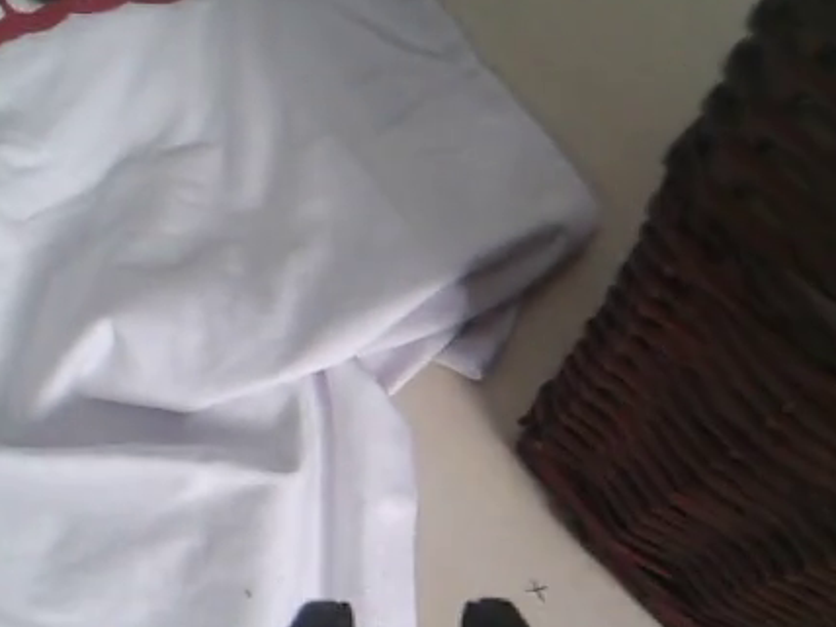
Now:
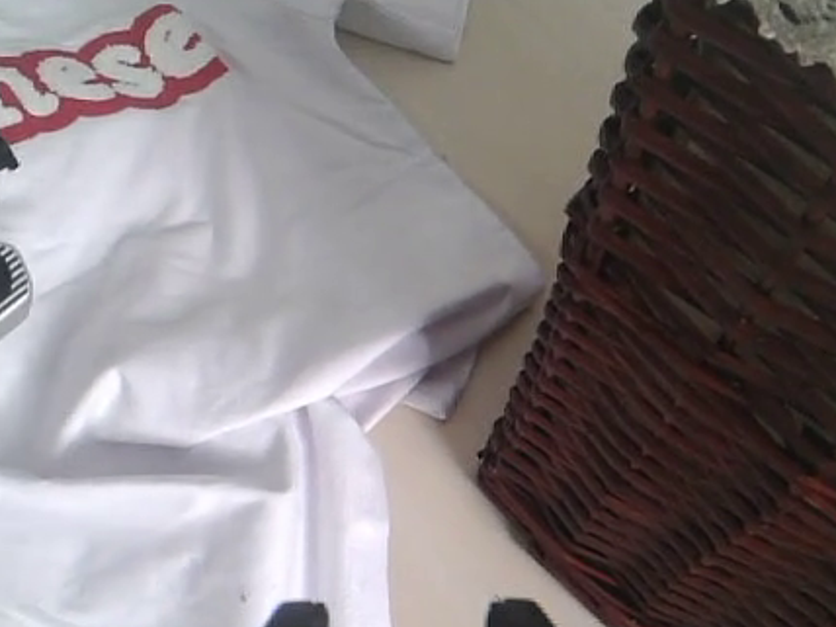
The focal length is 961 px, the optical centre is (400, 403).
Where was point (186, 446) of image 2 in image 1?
[190, 404]
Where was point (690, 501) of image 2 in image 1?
[783, 512]
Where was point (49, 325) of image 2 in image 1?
[36, 260]
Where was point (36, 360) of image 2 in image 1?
[20, 301]
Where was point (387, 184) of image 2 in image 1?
[421, 105]
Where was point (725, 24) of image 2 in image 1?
out of view
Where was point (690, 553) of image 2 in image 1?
[772, 565]
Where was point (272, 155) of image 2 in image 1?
[290, 67]
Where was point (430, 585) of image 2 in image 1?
[460, 567]
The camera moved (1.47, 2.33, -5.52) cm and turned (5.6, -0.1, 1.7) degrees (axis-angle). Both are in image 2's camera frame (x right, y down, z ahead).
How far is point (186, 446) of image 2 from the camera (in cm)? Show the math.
In image 1: (190, 404)
Lens distortion: small
Corrected for the turn = (190, 404) rotated by (-5.6, 0.1, -1.7) degrees = (192, 504)
Parallax in y = 504 - 446 = 58 px
Pixels from centre = 504 - 403 = 101 px
Depth = (focal length * move down - pixels from centre * move ahead) / parallax = (961 * 2.33 - 101 * (-5.52)) / 58 = (2239.13 - (-557.52)) / 58 = 2796.65 / 58 = 48.2 cm
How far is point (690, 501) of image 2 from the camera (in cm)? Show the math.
In image 1: (783, 512)
Lens distortion: small
Corrected for the turn = (783, 512) rotated by (-5.6, 0.1, -1.7) degrees = (795, 597)
Parallax in x = 795 - 690 = 105 px
Pixels from centre = 795 - 400 = 395 px
Depth = (focal length * move right - pixels from centre * move ahead) / parallax = (961 * 1.47 - 395 * (-5.52)) / 105 = (1412.67 - (-2180.4)) / 105 = 3593.07 / 105 = 34.2 cm
